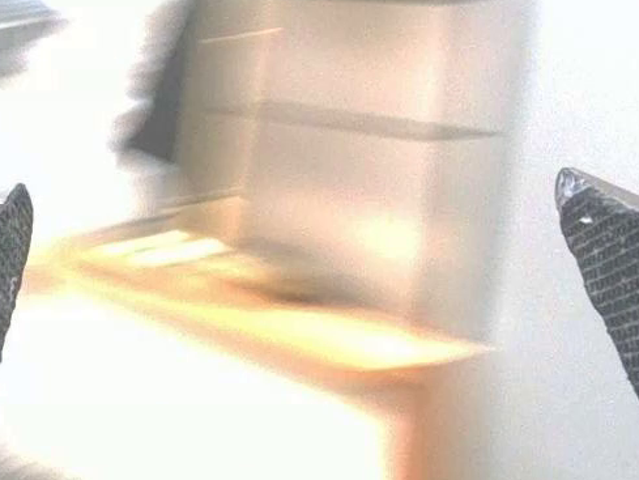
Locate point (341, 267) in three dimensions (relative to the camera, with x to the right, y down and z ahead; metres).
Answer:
(0.025, 0.025, 0.809)

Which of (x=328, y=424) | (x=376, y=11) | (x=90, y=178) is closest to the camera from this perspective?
(x=328, y=424)

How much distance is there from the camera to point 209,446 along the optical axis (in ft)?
1.72

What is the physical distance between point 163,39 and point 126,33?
0.197ft

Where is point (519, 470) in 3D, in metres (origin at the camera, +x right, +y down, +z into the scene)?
(0.207, 0.180, 0.710)

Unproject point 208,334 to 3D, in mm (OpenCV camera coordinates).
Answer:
(-95, 59, 532)

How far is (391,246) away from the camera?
2.573 ft

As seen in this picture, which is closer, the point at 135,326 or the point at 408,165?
the point at 135,326

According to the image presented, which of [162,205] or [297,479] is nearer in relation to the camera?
[297,479]

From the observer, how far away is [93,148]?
2.189 feet

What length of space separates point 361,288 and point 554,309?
0.21 meters

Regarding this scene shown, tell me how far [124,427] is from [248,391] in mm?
129

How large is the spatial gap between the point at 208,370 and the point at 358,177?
0.34 metres

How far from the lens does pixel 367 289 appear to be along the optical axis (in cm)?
79.1

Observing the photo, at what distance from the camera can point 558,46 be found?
0.72m

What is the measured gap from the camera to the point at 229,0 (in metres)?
0.84

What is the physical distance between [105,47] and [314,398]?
39.7 centimetres

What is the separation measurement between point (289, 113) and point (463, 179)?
242 millimetres

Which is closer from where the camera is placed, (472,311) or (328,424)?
(328,424)

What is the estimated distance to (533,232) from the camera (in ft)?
2.36

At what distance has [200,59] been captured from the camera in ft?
2.70

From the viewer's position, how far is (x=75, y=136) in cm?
64.5

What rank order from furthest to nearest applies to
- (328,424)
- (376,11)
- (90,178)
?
(376,11)
(90,178)
(328,424)
